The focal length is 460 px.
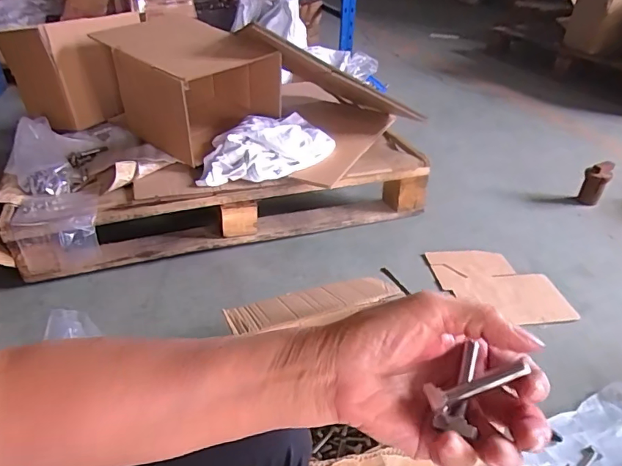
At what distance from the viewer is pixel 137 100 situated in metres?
1.223

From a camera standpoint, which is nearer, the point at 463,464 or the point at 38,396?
the point at 463,464

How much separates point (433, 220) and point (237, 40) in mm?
746

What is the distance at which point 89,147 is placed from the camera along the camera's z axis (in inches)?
50.14

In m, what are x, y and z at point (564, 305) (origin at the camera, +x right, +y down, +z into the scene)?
(0.546, 0.156, 1.051)

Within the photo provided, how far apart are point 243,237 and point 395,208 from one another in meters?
0.469

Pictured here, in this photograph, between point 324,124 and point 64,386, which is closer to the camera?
point 64,386

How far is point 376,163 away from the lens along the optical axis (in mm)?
1304

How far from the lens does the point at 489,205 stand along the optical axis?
142.8 cm

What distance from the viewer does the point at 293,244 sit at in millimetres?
1278

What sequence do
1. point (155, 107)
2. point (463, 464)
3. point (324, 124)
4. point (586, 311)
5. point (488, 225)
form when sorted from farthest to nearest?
point (324, 124)
point (488, 225)
point (155, 107)
point (586, 311)
point (463, 464)

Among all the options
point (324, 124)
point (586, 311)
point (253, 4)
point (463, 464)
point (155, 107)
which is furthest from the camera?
point (253, 4)

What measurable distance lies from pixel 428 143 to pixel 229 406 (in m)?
1.715

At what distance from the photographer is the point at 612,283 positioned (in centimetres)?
113.6

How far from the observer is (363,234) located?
4.380 feet

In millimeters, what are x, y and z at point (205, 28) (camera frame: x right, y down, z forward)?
(-304, -585, 1299)

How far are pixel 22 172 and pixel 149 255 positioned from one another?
13.97 inches

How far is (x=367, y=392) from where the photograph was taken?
0.252m

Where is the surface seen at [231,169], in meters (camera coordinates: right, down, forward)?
(-0.200, -0.159, 1.139)

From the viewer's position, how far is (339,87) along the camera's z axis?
4.978 ft

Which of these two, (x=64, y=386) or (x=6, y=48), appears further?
(x=6, y=48)

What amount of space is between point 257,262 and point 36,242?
53.8cm

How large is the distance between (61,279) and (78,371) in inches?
37.47
